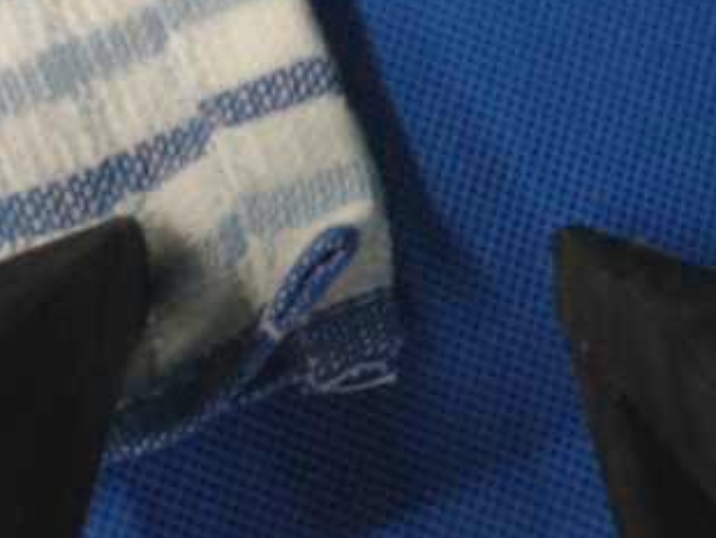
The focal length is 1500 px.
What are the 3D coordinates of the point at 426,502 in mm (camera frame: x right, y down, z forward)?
(8, 26, 164)

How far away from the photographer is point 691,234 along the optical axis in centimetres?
16.8

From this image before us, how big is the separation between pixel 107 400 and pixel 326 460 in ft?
0.11

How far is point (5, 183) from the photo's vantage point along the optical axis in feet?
0.52

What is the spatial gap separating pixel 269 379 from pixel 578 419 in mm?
35

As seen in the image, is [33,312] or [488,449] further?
[488,449]

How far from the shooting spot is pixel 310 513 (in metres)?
0.16

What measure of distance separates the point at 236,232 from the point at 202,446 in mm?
26

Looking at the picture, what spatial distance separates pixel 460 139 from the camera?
171 mm

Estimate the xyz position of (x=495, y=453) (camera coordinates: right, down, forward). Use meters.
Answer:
(0.015, 0.021, 0.164)

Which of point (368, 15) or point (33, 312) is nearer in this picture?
point (33, 312)

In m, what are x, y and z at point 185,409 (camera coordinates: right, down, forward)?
(-0.018, 0.015, 0.157)

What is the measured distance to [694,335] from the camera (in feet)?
0.36

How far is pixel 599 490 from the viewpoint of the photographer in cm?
16.3

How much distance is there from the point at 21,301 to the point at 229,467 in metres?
0.05

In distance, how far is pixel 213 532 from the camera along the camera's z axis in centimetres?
16.4

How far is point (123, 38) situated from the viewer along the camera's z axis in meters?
0.16

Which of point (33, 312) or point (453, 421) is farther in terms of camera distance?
point (453, 421)

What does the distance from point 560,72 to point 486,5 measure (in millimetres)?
12

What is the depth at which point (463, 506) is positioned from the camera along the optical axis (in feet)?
0.54
